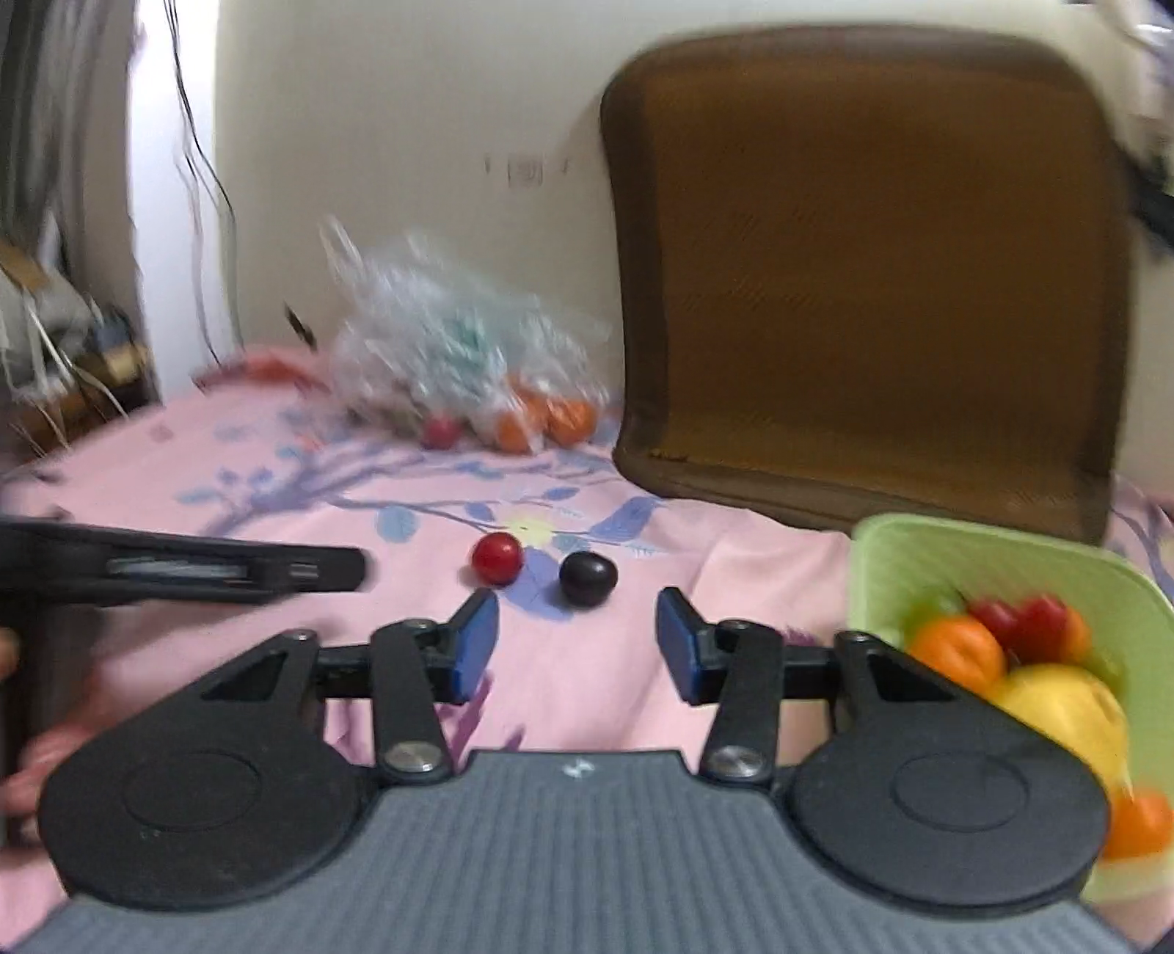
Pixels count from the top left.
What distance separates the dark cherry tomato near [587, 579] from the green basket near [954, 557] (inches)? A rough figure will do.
7 in
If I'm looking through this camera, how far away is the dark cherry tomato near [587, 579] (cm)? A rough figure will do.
24 cm
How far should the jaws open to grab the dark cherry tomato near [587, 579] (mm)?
26 mm
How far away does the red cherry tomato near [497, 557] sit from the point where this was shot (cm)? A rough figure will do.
25 cm
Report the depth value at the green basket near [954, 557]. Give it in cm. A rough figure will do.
20 cm
